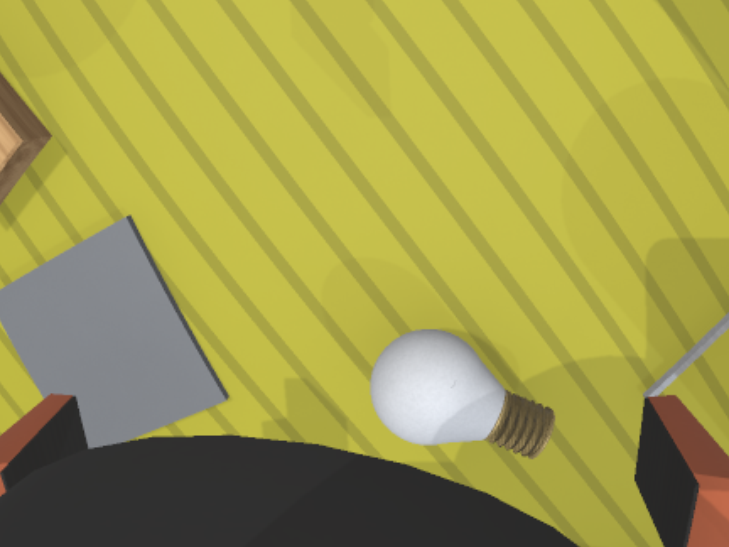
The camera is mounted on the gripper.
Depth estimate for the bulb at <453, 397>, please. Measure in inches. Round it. 6 in
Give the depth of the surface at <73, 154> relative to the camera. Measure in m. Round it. 0.17 m
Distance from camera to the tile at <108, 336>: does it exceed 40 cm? no
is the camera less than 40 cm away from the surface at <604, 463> yes
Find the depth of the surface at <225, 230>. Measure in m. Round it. 0.17 m
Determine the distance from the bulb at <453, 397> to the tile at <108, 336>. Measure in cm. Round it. 10 cm
